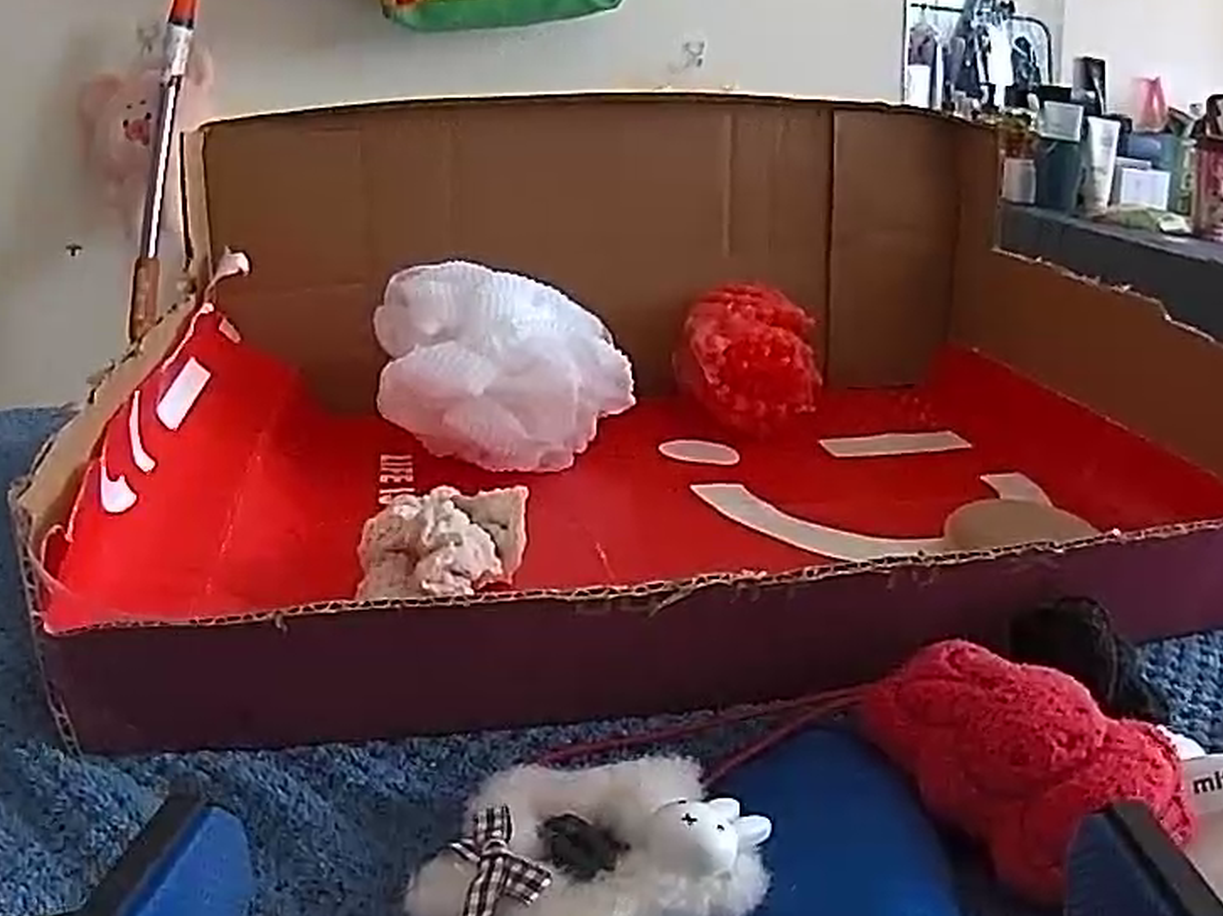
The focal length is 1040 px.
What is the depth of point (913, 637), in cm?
24.1
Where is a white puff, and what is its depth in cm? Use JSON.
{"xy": [501, 362], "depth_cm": 36.2}
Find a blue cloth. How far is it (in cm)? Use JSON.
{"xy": [838, 893], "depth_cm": 17.4}
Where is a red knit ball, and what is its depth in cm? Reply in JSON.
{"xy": [748, 354], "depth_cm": 41.0}
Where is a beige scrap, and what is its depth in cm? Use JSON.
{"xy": [445, 539], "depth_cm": 25.7}
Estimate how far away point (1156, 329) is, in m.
0.34
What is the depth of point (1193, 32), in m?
1.52
